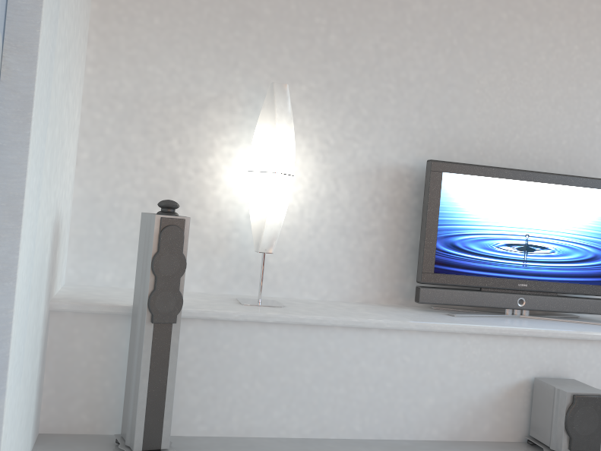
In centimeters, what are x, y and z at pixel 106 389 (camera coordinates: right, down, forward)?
(-96, 81, 333)

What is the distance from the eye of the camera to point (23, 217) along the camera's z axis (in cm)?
210

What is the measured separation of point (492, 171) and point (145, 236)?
2216 millimetres

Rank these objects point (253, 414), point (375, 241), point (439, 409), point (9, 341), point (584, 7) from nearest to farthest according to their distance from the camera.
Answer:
point (9, 341)
point (253, 414)
point (439, 409)
point (375, 241)
point (584, 7)

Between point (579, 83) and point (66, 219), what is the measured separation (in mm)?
3411

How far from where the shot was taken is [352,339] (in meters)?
3.62

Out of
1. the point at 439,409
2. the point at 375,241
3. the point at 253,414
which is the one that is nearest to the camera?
the point at 253,414

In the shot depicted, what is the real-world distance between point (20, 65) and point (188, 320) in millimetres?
1684

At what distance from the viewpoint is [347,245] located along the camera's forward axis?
166 inches

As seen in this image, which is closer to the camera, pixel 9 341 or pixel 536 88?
pixel 9 341

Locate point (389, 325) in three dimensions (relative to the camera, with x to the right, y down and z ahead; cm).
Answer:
(47, 53, 362)

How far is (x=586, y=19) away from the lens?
4559 mm

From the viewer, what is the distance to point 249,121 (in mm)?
4045

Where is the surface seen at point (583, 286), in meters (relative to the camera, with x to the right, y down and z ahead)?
(1.79, 0.39, 4.35)

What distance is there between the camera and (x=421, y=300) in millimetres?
4092

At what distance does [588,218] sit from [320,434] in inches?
86.8

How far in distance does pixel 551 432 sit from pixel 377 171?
177 cm

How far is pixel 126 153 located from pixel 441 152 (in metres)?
1.97

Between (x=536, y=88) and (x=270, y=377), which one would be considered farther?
(x=536, y=88)

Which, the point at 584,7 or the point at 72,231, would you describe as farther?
the point at 584,7

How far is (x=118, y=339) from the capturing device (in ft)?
10.9

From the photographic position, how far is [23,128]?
209cm

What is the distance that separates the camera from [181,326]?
340 centimetres
